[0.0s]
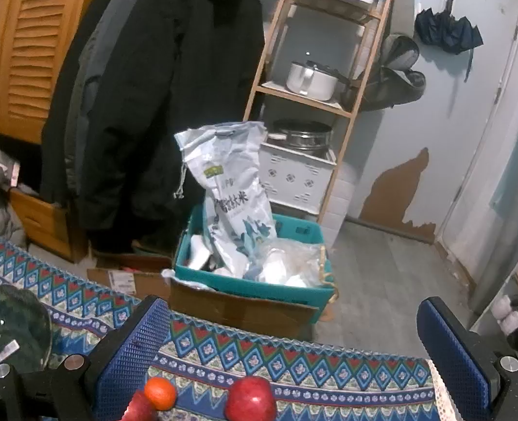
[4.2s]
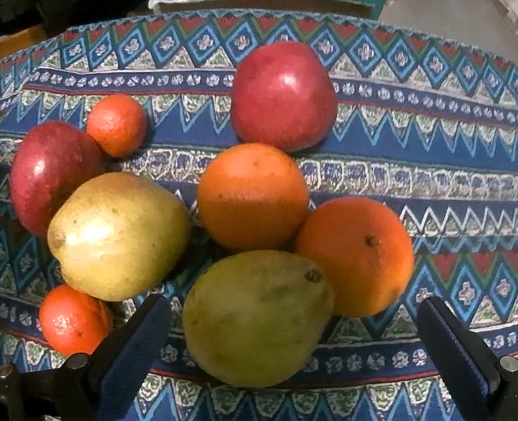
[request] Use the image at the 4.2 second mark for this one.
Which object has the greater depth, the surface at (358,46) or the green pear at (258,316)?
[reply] surface at (358,46)
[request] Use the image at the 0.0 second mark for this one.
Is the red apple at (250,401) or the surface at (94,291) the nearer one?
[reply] red apple at (250,401)
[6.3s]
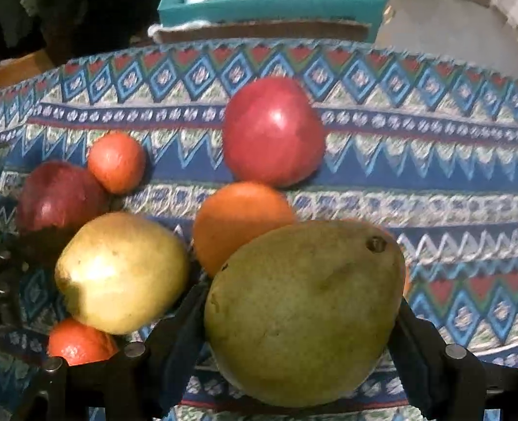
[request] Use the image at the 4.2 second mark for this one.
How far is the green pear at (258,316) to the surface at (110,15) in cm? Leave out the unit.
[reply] 86
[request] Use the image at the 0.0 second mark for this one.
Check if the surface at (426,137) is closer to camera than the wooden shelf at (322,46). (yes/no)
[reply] No
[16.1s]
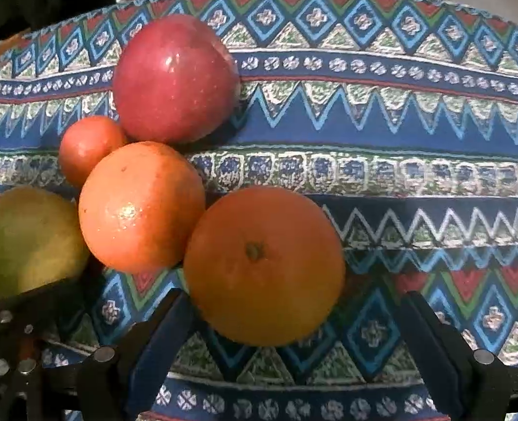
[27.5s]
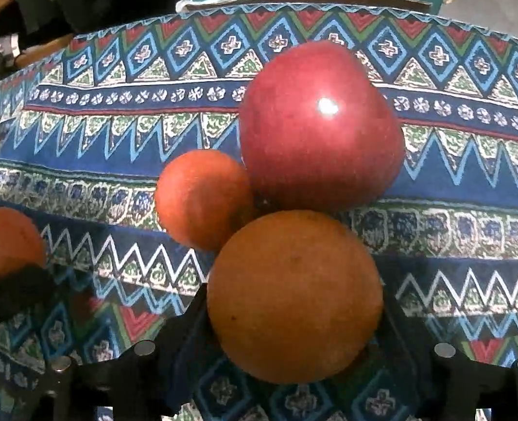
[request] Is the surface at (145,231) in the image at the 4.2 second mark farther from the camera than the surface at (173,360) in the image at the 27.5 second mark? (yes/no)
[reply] Yes
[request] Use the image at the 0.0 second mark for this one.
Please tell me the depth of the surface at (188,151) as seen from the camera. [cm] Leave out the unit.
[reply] 59
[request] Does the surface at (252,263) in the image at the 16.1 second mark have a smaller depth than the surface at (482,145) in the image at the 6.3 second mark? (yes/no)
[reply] Yes
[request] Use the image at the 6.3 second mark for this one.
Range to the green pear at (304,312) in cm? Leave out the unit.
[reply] 8
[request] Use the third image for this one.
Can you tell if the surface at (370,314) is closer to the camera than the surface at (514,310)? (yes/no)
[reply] Yes
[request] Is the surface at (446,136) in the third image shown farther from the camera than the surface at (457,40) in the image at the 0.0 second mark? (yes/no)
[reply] No
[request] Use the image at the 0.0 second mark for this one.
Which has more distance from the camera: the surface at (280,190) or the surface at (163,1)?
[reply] surface at (280,190)
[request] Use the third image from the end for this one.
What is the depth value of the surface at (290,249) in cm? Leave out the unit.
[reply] 9
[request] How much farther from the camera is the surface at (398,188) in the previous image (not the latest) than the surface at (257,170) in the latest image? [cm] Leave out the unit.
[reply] 4
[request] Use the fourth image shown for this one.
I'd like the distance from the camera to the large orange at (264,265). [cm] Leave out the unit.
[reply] 10
